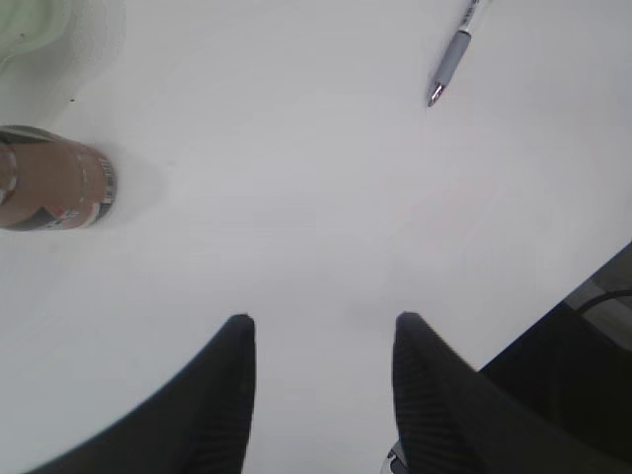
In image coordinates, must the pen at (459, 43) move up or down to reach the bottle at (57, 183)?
down
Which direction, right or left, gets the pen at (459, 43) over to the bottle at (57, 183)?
left
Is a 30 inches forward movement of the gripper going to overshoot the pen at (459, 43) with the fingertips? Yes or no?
yes
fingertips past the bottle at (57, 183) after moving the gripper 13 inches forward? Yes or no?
yes
